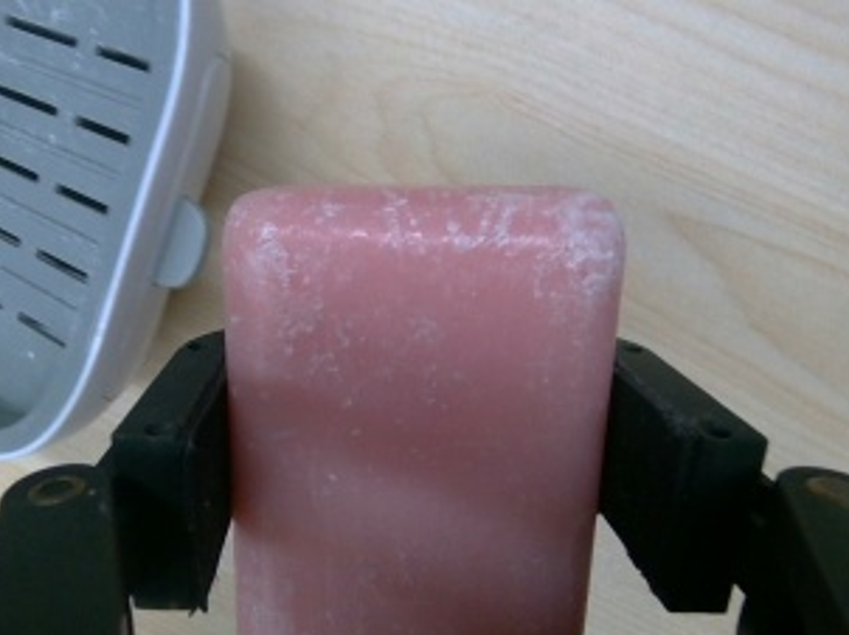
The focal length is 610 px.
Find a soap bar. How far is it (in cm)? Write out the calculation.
Location: (420, 302)
Endpoints: (234, 431), (603, 431)
Apparent size = 603 - 234 = 369 px
Actual size ~ 4.4 cm
Depth = focal length * actual size / apparent size = 610 * 4.4 / 369 = 7.3 cm
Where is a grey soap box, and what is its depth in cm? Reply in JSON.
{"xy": [49, 119], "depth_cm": 14.5}
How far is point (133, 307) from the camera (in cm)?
12.9
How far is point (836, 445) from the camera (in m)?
0.162
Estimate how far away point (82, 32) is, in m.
0.140
